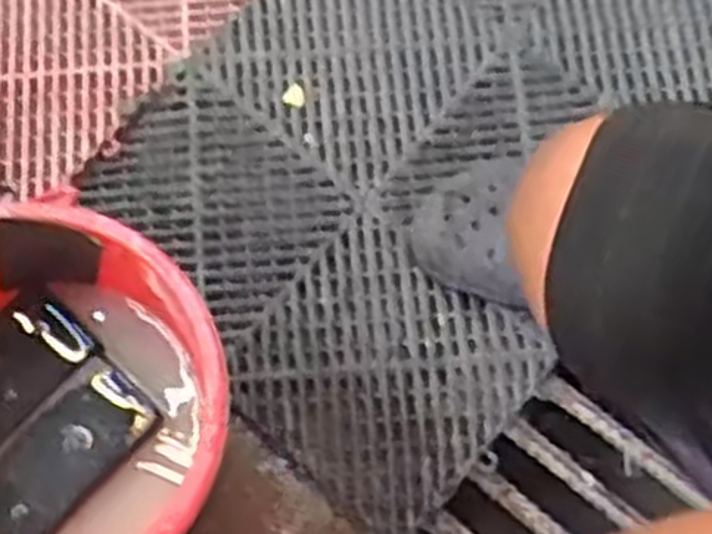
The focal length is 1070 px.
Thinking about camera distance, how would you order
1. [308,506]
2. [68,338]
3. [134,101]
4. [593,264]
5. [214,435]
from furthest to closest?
[134,101] → [308,506] → [68,338] → [214,435] → [593,264]

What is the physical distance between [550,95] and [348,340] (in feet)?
0.902

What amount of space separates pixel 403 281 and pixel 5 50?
1.359ft

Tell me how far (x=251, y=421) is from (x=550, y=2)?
18.21 inches

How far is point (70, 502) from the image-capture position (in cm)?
71.0

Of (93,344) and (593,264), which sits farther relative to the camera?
(93,344)

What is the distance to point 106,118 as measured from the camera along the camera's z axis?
0.919 meters

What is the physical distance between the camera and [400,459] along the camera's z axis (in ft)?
2.771

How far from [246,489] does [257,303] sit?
0.149 meters

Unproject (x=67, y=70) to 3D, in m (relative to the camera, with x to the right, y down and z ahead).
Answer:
(-0.258, -0.176, 0.940)

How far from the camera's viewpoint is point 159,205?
897 millimetres

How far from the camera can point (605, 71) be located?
0.960 meters

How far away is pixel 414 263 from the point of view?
884mm

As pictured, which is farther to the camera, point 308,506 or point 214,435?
point 308,506

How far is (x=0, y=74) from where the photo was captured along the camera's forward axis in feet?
3.081

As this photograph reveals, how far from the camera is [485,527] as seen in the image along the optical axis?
92.8 centimetres

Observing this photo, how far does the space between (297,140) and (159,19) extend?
17.4cm

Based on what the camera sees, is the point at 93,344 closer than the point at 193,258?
Yes

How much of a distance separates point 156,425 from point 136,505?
2.14 inches

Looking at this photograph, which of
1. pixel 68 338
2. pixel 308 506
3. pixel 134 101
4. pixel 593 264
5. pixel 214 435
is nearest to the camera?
pixel 593 264

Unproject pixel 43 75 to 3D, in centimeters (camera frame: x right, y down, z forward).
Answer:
(-27.8, -17.0, 93.8)

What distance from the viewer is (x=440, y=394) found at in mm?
862

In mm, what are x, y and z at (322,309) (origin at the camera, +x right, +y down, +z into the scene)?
(-28, 34, 879)
